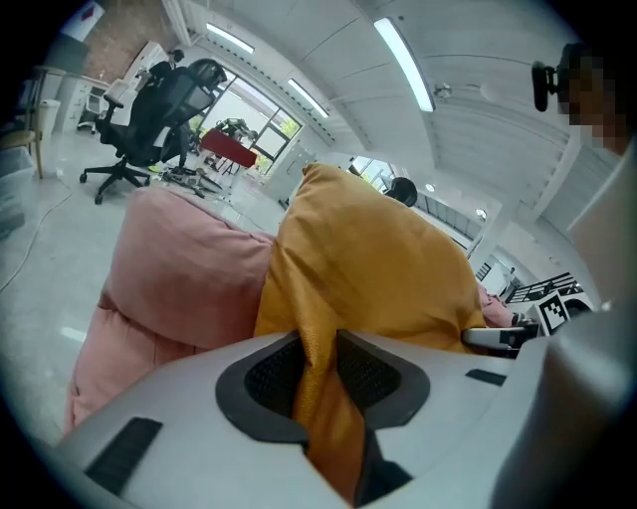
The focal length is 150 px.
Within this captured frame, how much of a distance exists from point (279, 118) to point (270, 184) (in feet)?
7.613

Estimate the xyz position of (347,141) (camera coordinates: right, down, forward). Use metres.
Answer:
(0.929, -3.696, 4.123)

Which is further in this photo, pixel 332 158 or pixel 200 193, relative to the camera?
pixel 332 158

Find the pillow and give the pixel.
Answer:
(374, 268)

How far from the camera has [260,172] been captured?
4.703 metres

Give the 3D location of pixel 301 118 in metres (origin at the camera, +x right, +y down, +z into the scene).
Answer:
(-0.603, -4.625, 4.000)

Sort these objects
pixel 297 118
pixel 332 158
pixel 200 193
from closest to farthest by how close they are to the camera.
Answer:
pixel 200 193 → pixel 297 118 → pixel 332 158

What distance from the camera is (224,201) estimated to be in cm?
185.9

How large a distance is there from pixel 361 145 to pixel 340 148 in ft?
4.387

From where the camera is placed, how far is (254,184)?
4330mm

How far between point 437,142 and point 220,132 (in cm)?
351.5

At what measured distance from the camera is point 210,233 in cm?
14.0

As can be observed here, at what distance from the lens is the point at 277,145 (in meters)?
4.433

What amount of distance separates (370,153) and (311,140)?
223.5cm

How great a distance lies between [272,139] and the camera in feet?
13.911

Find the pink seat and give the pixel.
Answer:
(175, 273)

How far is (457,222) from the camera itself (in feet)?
5.644

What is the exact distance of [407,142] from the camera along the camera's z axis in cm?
235.0

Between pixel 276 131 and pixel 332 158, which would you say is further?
pixel 332 158
